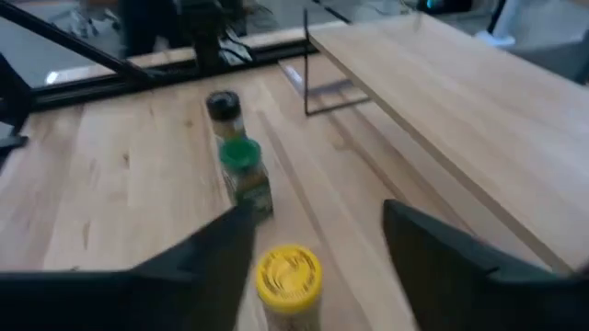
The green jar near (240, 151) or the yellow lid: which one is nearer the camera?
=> The yellow lid, it seems.
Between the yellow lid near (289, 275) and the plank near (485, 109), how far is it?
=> About 235 mm, straight-line.
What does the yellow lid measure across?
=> I'd put it at 46 mm.
